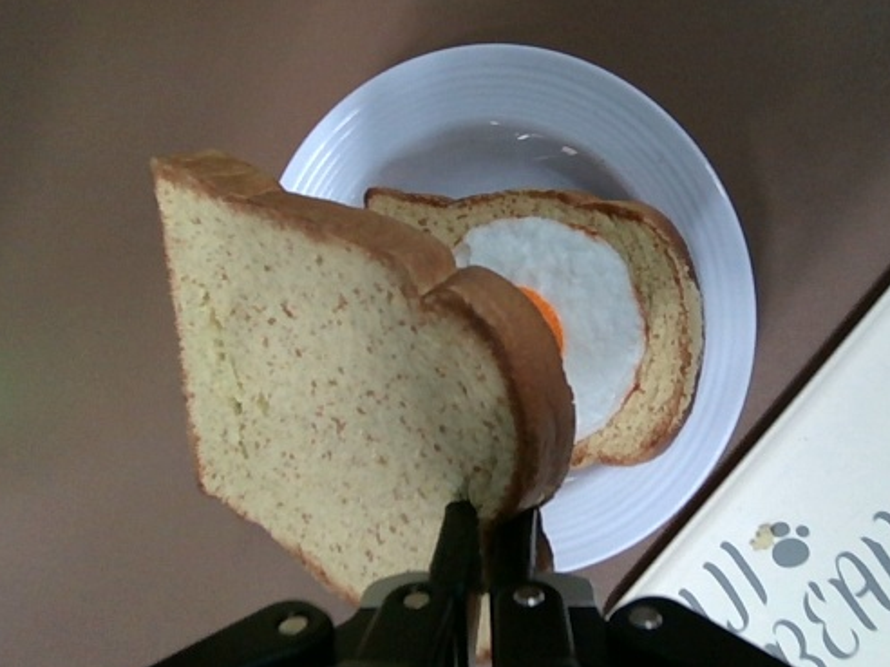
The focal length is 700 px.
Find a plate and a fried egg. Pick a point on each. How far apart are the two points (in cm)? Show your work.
Plate: at (679, 210), depth ≈ 26.5 cm
Fried egg: at (579, 300), depth ≈ 25.7 cm
Gap in the image plane ≈ 5.1 cm
Depth gap = 26.5 − 25.7 = 0.8 cm
Straight-line distance = √(gap in the image plane² + depth gap²) = √(5.1² + 0.8²) = 5.2 cm
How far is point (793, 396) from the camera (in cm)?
28.3
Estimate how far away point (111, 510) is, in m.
0.39
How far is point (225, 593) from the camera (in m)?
0.37
